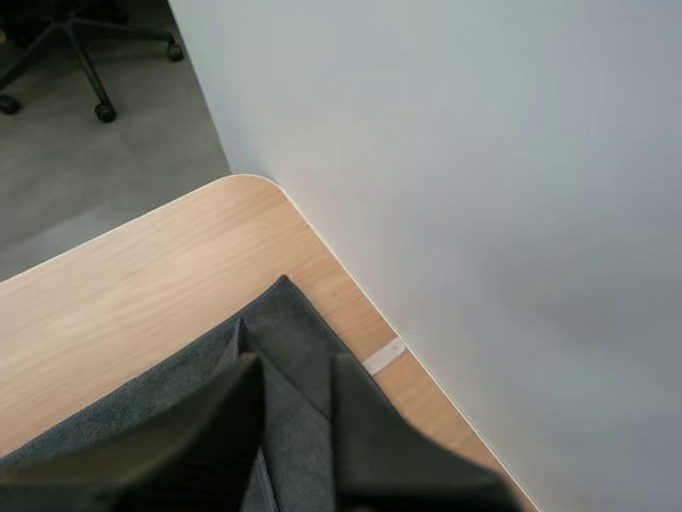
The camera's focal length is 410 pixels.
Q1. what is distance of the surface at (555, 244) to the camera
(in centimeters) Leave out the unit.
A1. 12.6

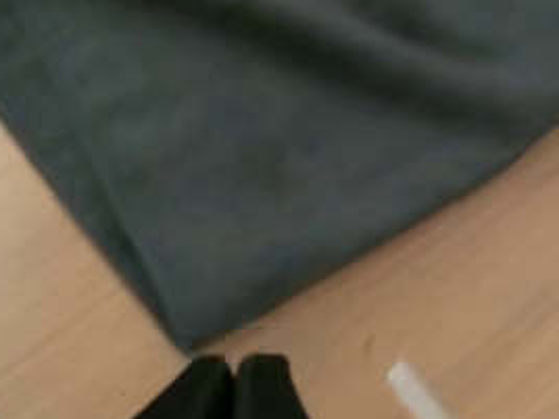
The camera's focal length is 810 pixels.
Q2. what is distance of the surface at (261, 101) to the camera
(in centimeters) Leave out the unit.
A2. 43.6

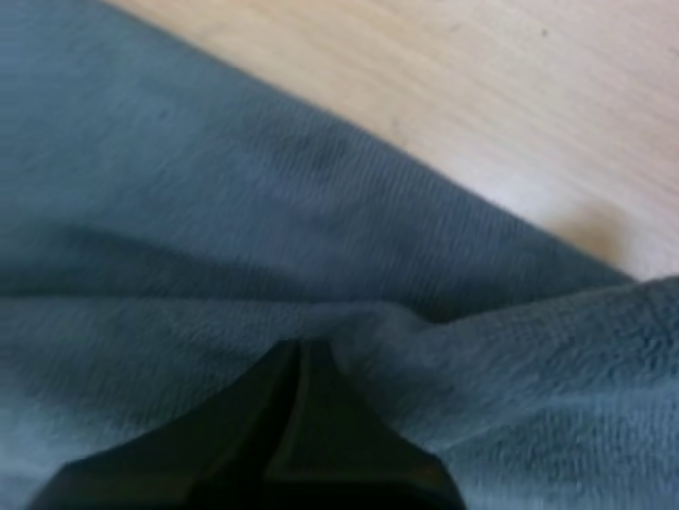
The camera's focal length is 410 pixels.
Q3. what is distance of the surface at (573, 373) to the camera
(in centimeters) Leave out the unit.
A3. 11.1

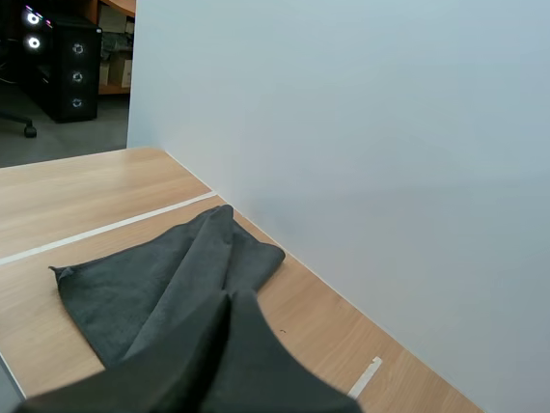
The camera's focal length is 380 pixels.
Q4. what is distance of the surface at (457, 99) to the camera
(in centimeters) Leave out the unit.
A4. 45.9

